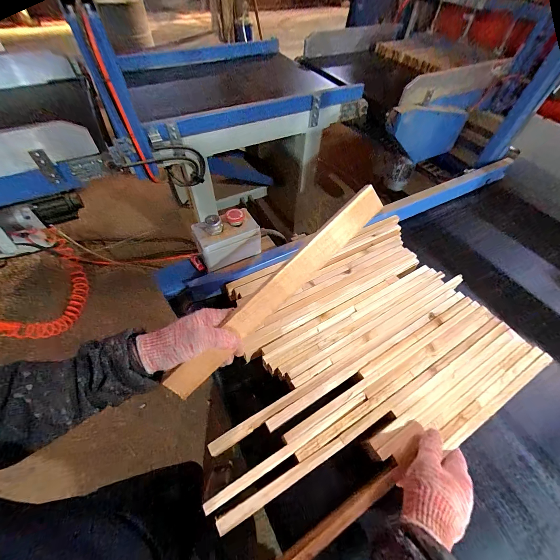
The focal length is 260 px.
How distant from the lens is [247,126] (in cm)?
111.5

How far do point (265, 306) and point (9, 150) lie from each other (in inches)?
42.10

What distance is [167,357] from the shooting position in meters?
0.370

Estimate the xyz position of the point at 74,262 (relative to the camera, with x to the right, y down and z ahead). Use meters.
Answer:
(-1.325, -0.111, 1.697)

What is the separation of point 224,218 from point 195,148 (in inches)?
26.18

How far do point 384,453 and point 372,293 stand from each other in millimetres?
290

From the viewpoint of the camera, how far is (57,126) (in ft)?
2.871

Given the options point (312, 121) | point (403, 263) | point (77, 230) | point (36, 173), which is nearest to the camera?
point (403, 263)

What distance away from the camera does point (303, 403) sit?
0.433 meters

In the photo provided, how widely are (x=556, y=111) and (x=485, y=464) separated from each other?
1.960 metres

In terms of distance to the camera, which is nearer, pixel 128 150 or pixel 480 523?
pixel 480 523

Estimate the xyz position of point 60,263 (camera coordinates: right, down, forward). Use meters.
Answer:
(-1.402, -0.107, 1.676)

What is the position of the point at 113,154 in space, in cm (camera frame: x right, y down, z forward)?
(-57.8, -43.8, 91.5)

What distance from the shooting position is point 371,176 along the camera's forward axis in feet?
5.839

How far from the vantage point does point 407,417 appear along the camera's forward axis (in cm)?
42.2

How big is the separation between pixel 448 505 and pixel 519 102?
100.4cm

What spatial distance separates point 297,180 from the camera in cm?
167.5

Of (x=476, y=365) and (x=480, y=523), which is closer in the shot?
(x=480, y=523)

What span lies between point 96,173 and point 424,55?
80.72 inches

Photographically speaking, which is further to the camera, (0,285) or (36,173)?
(0,285)

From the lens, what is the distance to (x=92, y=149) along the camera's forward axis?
0.899 metres

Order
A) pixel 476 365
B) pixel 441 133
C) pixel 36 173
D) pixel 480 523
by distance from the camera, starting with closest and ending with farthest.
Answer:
pixel 480 523 → pixel 476 365 → pixel 36 173 → pixel 441 133

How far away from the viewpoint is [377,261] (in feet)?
2.025
